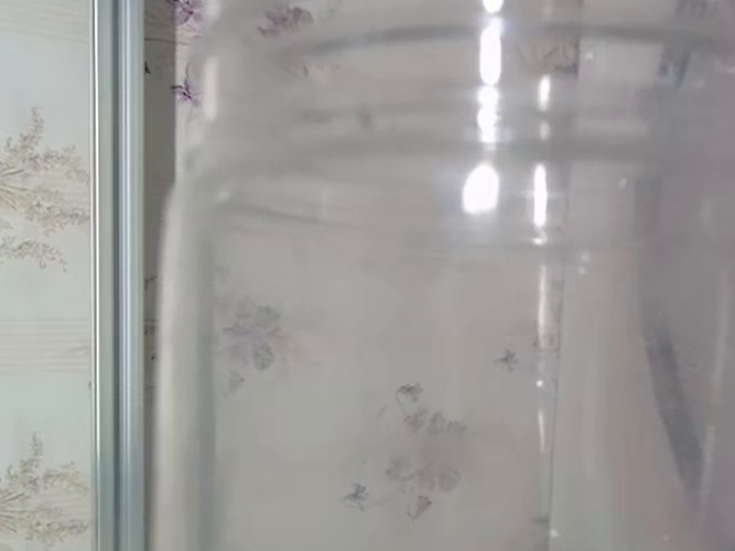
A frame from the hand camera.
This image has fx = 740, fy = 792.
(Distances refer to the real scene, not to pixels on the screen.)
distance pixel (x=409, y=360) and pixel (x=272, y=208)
2cm
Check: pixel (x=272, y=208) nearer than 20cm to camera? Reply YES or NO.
YES
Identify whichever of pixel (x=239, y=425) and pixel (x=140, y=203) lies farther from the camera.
pixel (x=140, y=203)
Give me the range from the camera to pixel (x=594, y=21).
8cm
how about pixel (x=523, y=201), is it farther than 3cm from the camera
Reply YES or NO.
YES
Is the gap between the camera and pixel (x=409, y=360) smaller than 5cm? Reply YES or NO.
NO
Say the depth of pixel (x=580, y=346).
7cm
